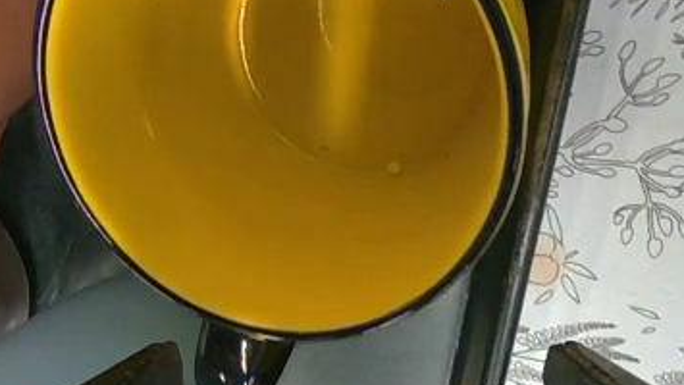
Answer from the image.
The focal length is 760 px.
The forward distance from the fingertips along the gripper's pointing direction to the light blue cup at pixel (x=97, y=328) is 2.8cm.
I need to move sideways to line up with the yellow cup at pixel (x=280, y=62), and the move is 2.3cm to the left.
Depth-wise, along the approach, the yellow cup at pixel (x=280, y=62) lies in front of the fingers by 8.9cm.
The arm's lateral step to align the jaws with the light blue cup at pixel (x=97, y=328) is 6.7cm to the left.
